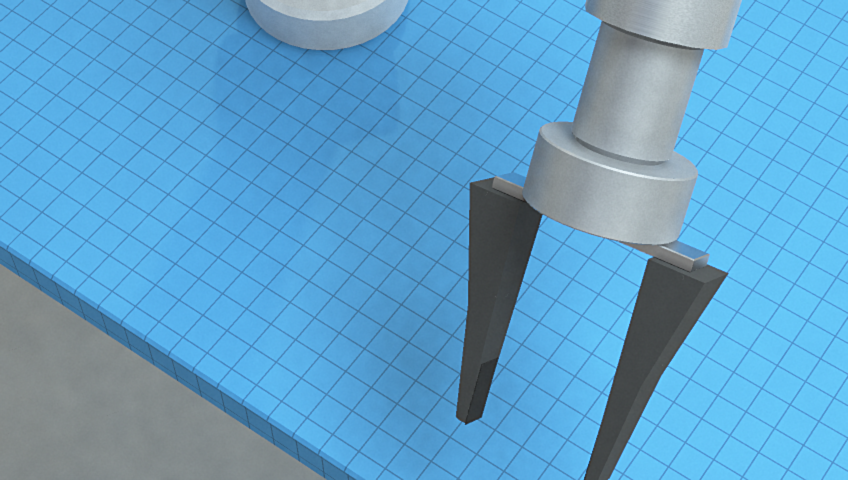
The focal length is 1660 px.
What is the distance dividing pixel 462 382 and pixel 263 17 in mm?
343

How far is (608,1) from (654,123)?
0.054 m

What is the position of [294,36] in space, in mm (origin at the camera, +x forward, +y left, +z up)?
(999, 78, 123)

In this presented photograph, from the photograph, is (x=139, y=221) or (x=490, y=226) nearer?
(x=490, y=226)

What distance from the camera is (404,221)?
0.939 meters

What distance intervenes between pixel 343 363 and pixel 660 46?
30.2cm

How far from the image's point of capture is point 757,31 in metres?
1.015

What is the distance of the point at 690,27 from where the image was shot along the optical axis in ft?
2.139

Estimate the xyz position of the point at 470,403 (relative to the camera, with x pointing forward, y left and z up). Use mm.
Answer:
(748, -21, -74)

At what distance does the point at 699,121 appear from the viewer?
3.206 ft

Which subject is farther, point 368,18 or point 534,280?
point 368,18

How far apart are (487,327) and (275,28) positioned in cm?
33.6

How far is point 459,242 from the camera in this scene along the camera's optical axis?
93.1 centimetres

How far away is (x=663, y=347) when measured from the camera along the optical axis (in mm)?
688

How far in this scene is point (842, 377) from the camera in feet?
2.894

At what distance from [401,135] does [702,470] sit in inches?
10.52

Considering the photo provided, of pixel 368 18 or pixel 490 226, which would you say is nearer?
pixel 490 226

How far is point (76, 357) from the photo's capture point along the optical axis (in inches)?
77.01

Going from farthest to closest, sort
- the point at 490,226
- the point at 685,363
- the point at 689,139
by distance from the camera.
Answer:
the point at 689,139 > the point at 685,363 > the point at 490,226

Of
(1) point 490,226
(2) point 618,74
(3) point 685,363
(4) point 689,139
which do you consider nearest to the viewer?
(2) point 618,74

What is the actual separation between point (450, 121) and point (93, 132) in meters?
0.211

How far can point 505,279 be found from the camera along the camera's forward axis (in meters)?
0.730

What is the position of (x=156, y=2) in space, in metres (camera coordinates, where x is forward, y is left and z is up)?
(1.032, 0.167, 0.148)
